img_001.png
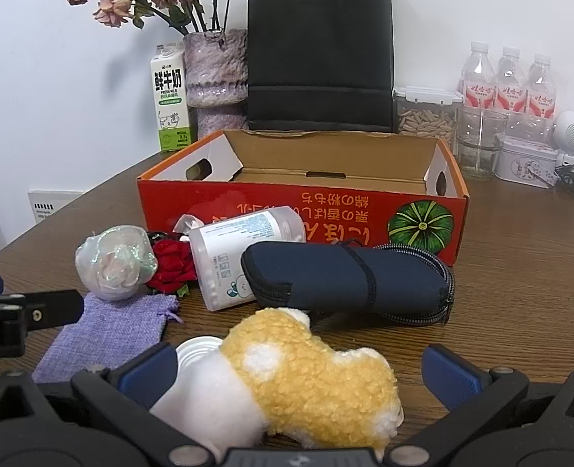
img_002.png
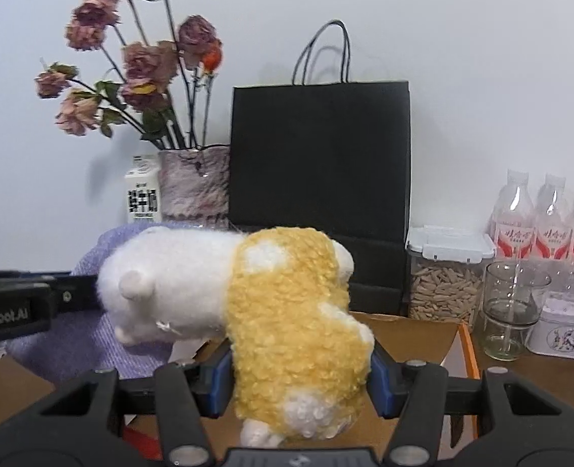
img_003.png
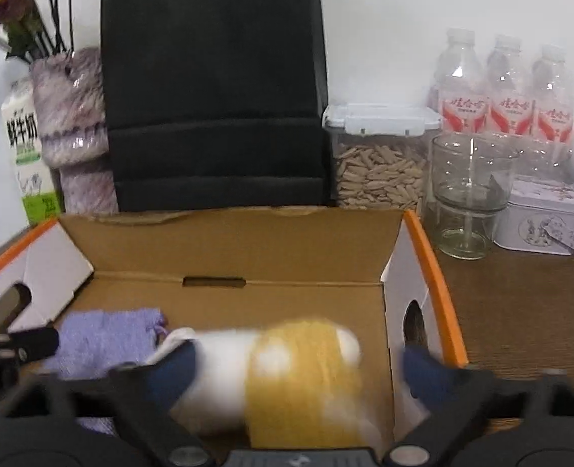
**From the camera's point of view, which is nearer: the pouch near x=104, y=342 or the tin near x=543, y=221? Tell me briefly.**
The pouch is the nearer one.

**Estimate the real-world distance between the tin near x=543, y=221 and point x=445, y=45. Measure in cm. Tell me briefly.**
Close to 24.1 centimeters.

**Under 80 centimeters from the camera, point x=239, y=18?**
yes

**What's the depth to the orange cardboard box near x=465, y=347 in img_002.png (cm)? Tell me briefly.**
Around 31.8 centimeters.

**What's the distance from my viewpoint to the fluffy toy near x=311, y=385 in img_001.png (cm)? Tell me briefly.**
Roughly 16.4 centimeters.

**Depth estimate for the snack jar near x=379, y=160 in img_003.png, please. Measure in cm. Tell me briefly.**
Its depth is about 36.8 centimeters.

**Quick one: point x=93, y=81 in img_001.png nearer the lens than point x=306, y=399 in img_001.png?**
no

